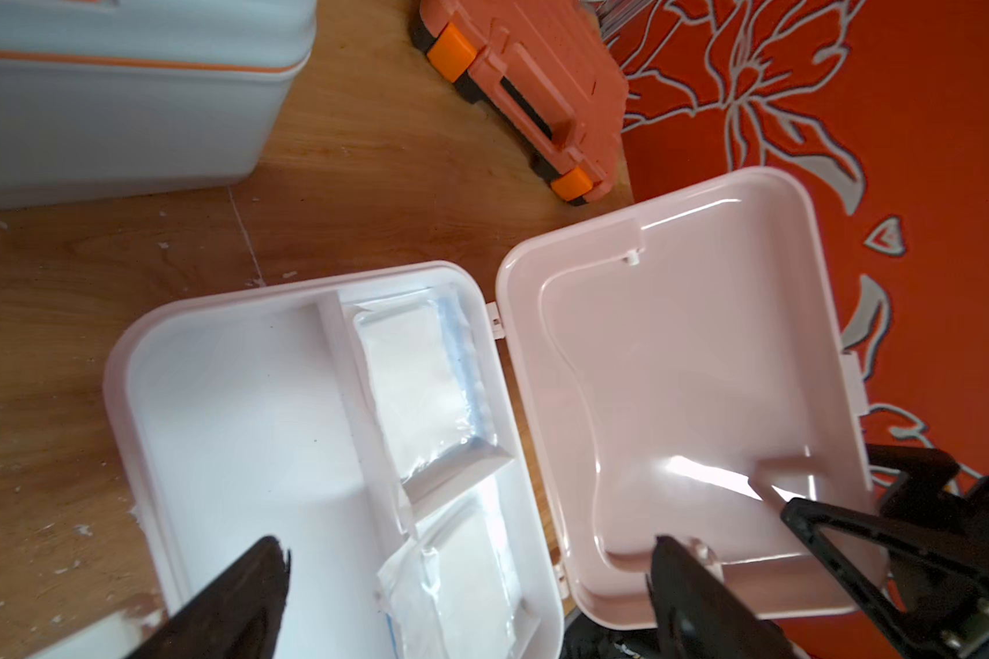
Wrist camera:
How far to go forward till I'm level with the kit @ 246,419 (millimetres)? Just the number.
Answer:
62
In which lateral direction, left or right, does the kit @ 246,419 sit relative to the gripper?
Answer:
left
